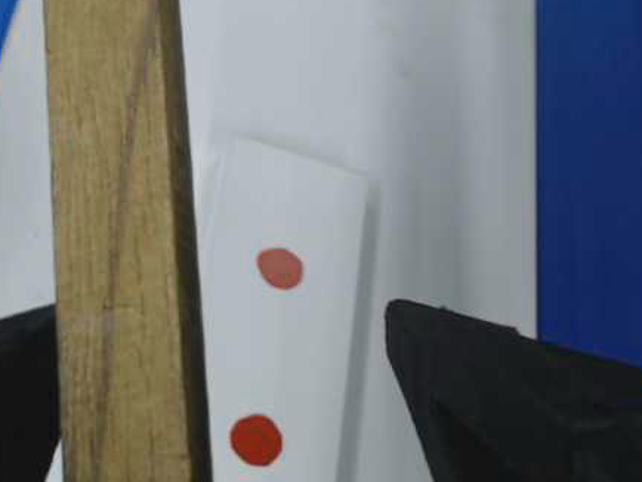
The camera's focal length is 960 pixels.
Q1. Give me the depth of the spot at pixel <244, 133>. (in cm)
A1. I'd say 38.3 cm.

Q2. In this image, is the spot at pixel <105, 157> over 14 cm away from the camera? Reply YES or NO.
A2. NO

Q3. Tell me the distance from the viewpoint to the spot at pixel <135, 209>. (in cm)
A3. Its depth is about 10.0 cm.

